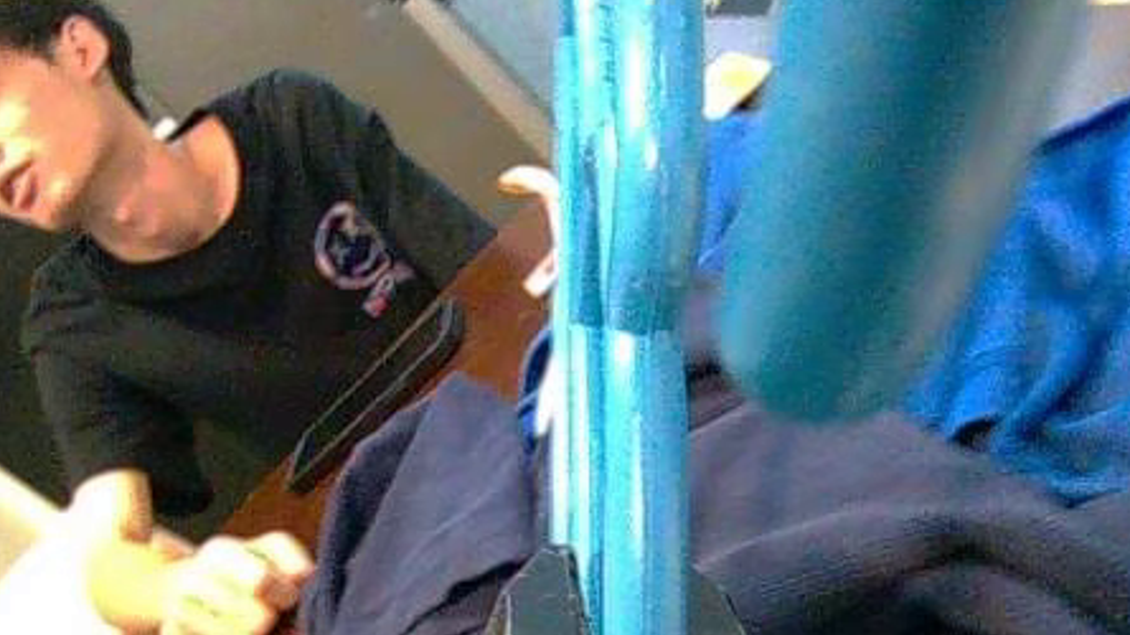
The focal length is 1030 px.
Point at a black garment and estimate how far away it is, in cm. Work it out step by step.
Position in the image: (245, 331)
Edge pixels: (64, 458), (388, 135)
Size in pixels = √((388 − 64)² + (458 − 135)²) = 457 px
Physical size ≈ 40.4 cm
Distance = focal length × physical size / size in pixels = 1030 × 40.4 / 457 = 91.1 cm
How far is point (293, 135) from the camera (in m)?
0.893
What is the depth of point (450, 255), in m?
0.920
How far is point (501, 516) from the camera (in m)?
0.292
